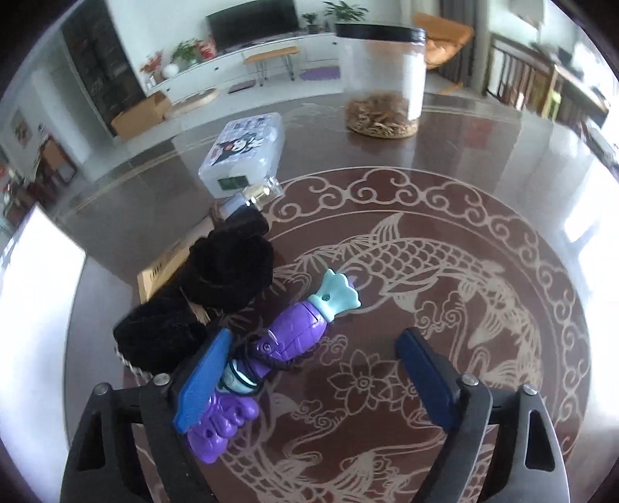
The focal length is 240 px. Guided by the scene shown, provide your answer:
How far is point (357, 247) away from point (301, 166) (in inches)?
3.72

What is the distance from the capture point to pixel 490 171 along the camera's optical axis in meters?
0.17

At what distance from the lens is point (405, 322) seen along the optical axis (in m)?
0.12

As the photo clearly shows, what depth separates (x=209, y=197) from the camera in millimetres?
190

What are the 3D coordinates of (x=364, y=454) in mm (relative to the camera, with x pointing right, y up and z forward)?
(25, -93, 89)

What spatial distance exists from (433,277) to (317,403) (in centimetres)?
9.6

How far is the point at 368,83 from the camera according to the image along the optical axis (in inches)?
6.55

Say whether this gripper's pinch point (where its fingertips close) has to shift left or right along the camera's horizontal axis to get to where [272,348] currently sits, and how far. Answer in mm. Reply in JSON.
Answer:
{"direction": "left", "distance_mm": 19}

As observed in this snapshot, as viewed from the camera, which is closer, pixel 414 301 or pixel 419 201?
pixel 414 301

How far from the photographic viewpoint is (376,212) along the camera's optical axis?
6.20 inches

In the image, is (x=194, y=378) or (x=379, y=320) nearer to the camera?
(x=194, y=378)

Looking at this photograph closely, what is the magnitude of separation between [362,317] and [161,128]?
2.52m

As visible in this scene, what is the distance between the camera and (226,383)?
0.10 meters

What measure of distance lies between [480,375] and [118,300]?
0.27 metres

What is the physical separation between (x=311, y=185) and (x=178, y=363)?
0.496 feet

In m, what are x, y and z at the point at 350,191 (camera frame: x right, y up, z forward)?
(0.027, 0.055, 0.170)

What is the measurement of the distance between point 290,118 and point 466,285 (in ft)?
0.83

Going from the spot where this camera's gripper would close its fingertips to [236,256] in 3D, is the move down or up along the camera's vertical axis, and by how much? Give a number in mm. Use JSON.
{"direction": "up", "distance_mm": 41}

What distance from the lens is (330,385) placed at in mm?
109

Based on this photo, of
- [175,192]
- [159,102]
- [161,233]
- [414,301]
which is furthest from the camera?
[159,102]

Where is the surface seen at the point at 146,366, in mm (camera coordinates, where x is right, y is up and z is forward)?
(-71, -43, 77)

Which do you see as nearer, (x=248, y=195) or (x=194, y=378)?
(x=194, y=378)

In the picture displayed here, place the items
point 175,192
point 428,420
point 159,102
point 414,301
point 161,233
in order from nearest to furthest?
point 428,420
point 414,301
point 161,233
point 175,192
point 159,102

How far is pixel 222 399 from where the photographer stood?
0.09m

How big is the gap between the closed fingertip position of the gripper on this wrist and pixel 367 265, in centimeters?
4.9

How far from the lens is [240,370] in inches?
3.87

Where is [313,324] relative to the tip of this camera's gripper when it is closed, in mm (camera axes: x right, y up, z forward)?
(-1, 10, -24)
